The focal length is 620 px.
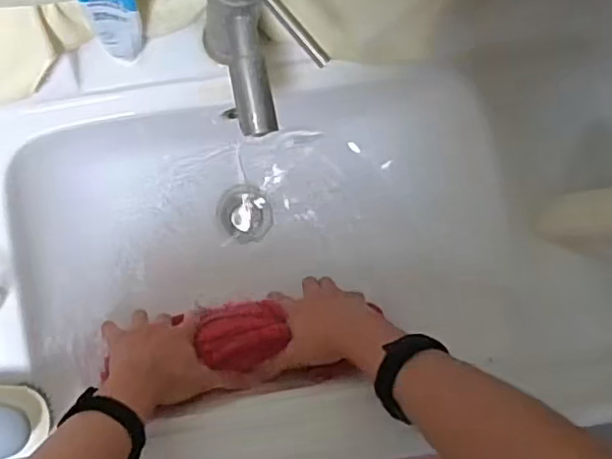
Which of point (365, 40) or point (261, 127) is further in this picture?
point (365, 40)

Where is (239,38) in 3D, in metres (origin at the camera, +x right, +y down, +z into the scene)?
(-0.052, -0.148, 0.479)

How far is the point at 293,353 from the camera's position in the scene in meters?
0.61

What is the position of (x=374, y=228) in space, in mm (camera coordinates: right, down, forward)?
(75, -1, 713)

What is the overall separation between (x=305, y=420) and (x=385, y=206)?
0.24 meters

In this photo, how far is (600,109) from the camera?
2.183 ft

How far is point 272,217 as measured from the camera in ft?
2.40

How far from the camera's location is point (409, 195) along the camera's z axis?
69.6 cm

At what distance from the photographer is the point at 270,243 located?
0.73 metres

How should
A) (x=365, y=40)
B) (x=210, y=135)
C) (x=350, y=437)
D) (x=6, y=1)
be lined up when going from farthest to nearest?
1. (x=210, y=135)
2. (x=350, y=437)
3. (x=365, y=40)
4. (x=6, y=1)

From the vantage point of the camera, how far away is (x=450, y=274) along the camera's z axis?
683 mm

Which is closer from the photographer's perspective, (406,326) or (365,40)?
(365,40)

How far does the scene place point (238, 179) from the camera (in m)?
0.72

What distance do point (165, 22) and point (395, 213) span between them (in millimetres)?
321

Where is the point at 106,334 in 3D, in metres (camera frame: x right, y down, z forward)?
(-0.207, 0.110, 0.629)

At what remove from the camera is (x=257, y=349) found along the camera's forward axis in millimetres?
624

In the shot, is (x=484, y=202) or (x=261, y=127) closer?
(x=261, y=127)

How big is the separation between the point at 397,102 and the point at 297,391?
0.32m

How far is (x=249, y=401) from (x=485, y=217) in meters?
0.30

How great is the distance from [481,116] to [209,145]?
0.29m

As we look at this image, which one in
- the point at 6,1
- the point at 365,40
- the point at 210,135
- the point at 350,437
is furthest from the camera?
the point at 210,135

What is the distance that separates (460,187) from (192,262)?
0.997 ft

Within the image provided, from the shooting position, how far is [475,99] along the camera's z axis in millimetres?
650
